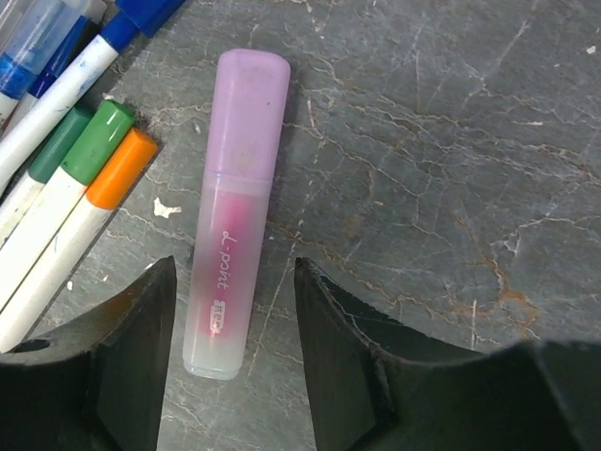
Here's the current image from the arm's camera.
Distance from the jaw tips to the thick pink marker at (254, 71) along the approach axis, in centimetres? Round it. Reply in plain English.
Along where the gripper points, the separation between its tips and the thick pink marker at (254, 71) is 4 centimeters.

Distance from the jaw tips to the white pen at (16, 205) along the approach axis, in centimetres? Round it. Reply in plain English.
Along where the gripper points, the separation between its tips and the white pen at (16, 205) is 2 centimeters.

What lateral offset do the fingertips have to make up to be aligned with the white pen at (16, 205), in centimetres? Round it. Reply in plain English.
To be in line with the white pen at (16, 205), the fingertips should slide 8 centimeters to the left.

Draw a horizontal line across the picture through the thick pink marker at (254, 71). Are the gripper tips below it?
Yes.

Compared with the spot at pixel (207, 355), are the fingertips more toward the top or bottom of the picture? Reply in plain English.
The fingertips are closer to the top edge than the spot at pixel (207, 355).

